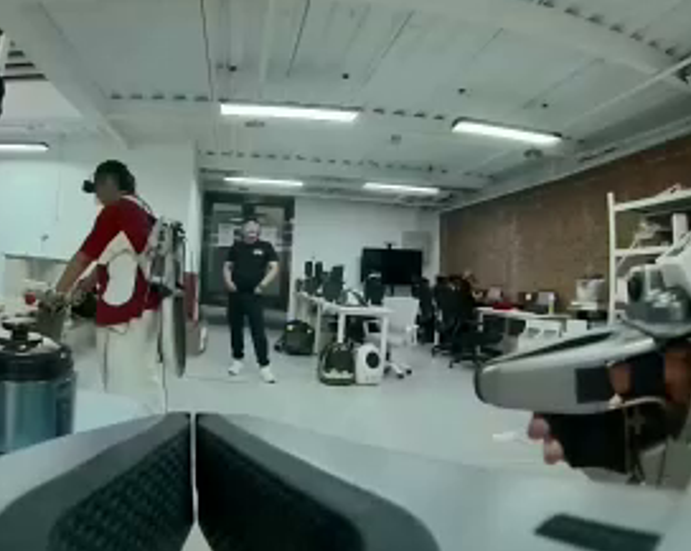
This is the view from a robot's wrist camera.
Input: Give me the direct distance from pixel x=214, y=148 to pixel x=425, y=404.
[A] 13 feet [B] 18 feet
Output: A
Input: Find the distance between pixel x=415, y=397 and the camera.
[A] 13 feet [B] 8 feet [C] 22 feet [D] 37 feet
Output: A
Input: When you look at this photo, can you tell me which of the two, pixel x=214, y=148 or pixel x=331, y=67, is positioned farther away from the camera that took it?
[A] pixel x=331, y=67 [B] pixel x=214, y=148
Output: B
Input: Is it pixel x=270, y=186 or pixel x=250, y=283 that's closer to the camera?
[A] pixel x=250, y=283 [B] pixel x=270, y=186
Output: A
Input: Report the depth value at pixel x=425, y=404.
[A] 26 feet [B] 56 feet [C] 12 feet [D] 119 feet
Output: C
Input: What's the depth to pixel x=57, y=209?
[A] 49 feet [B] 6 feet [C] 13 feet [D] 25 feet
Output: C
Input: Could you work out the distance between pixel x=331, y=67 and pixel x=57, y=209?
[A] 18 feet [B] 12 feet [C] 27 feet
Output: B
